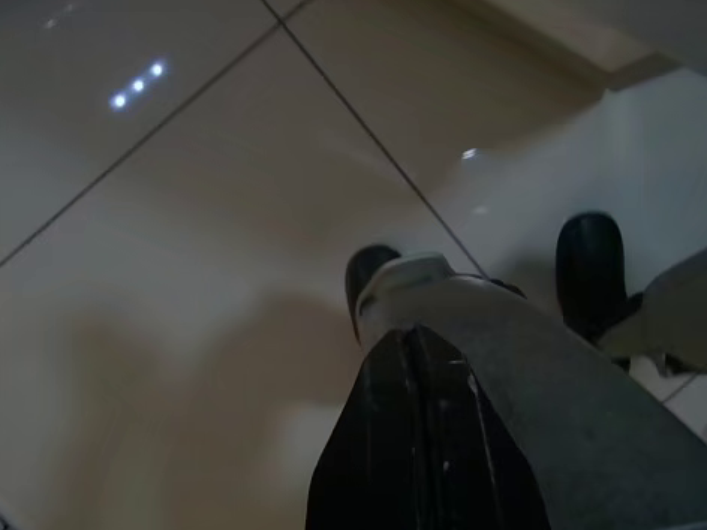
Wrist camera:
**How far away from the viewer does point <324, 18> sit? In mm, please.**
598 millimetres.

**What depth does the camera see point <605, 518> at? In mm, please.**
94 millimetres.

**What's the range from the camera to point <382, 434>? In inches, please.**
3.1 inches.

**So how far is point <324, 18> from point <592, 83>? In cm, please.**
27.3 centimetres.

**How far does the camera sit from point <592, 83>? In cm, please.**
59.4 centimetres.

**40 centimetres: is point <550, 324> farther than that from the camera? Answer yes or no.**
No.

